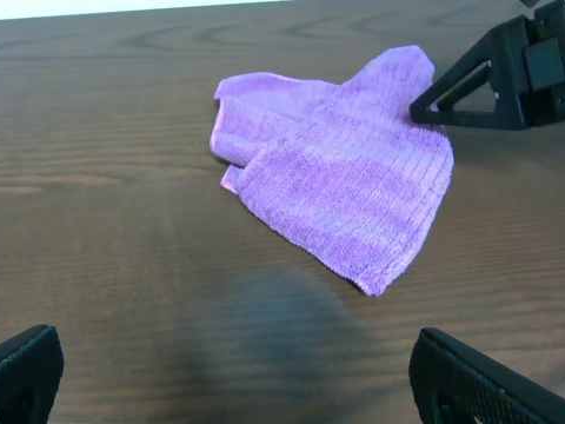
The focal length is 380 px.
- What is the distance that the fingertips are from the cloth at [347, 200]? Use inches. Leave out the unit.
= 8.5
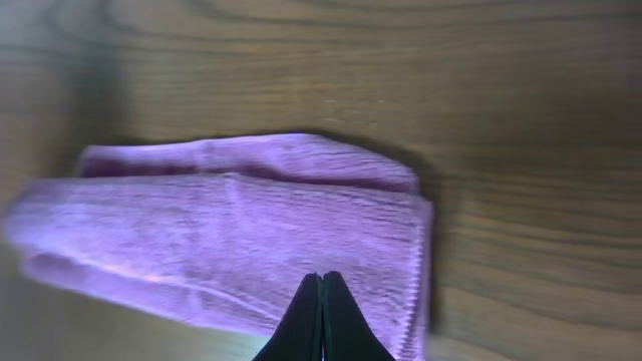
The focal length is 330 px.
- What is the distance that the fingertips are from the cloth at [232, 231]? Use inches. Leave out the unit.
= 4.5
